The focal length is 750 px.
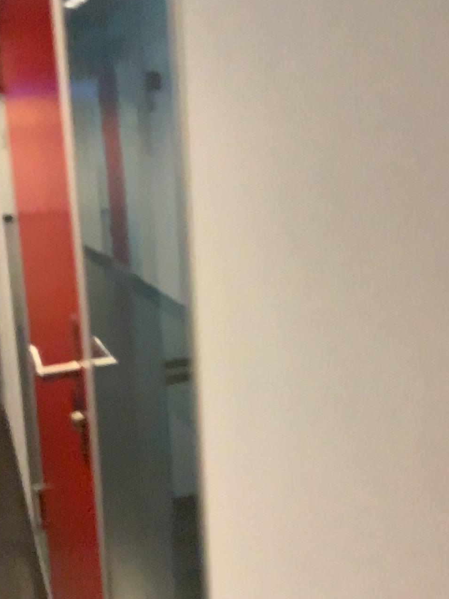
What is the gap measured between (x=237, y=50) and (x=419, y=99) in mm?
181

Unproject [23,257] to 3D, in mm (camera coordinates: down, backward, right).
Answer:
(-75, -1345, -356)

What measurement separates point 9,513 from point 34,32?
2278 mm

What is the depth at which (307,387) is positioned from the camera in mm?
374

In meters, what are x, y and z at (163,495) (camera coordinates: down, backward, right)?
(0.26, -1.00, -0.08)

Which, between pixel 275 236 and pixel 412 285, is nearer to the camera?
pixel 412 285

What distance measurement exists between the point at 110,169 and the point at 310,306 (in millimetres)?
637

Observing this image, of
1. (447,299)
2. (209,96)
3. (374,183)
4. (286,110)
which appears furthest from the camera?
(209,96)

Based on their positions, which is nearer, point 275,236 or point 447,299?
point 447,299

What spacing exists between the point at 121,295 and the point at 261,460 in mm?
557

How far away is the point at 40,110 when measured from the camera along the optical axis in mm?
1098

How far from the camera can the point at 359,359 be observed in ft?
1.04

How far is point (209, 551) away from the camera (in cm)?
52

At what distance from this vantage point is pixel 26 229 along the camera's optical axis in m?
1.30

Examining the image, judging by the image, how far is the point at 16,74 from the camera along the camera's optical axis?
1.12m

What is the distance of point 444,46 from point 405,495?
17 centimetres

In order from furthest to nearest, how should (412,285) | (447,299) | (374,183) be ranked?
(374,183) → (412,285) → (447,299)

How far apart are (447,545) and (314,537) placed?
0.12 m

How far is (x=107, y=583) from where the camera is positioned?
1.10 metres

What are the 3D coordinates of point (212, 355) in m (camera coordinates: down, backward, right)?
(0.04, -0.48, -0.01)

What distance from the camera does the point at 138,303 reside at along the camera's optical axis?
3.11ft

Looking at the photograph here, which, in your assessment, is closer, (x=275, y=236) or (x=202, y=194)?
(x=275, y=236)

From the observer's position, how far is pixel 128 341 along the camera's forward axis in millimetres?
970
